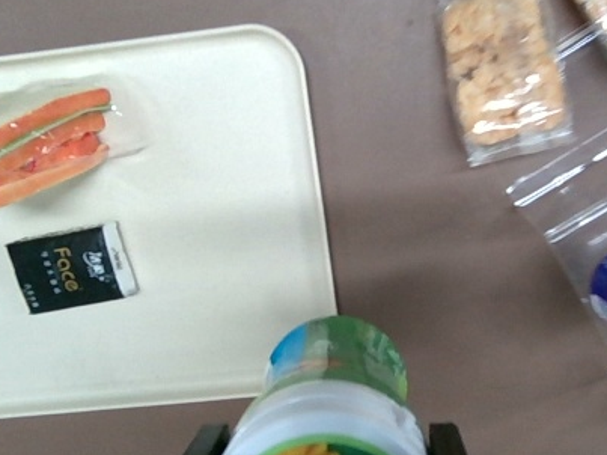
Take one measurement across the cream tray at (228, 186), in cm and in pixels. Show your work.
Actual size ≈ 27.3 cm
Edge pixels: (81, 47), (113, 408)
Size in pixels = √((113 − 81)² + (408 − 47)²) = 362 px
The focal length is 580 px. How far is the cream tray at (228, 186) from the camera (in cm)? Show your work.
Distance = focal length × actual size ÷ size in pixels = 580 × 27.3 ÷ 362 = 43.7 cm
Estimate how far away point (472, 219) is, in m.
0.42
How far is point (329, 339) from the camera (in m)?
0.19
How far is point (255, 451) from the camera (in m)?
0.13
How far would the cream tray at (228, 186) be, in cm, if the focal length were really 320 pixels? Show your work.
Distance = focal length × actual size ÷ size in pixels = 320 × 27.3 ÷ 362 = 24.1 cm
